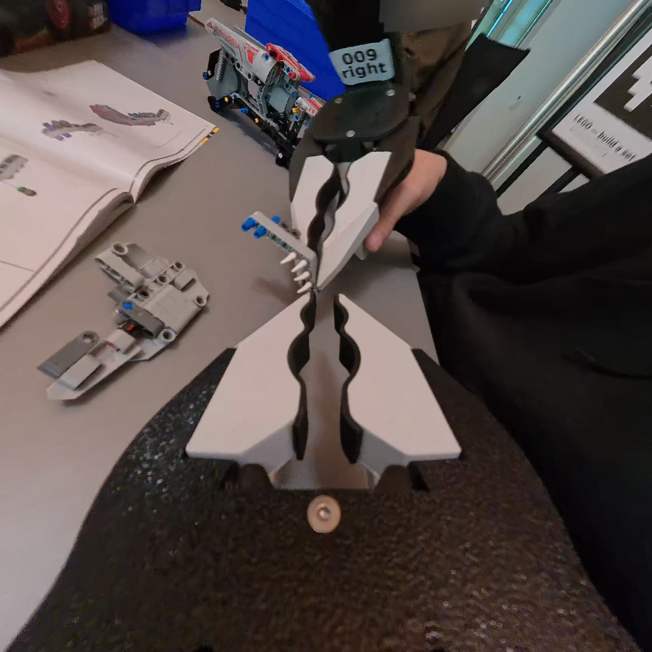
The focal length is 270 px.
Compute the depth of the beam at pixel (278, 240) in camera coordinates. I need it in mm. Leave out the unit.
169
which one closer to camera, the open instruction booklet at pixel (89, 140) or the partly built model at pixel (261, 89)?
open instruction booklet
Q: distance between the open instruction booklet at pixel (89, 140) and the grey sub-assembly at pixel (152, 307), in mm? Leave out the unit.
153
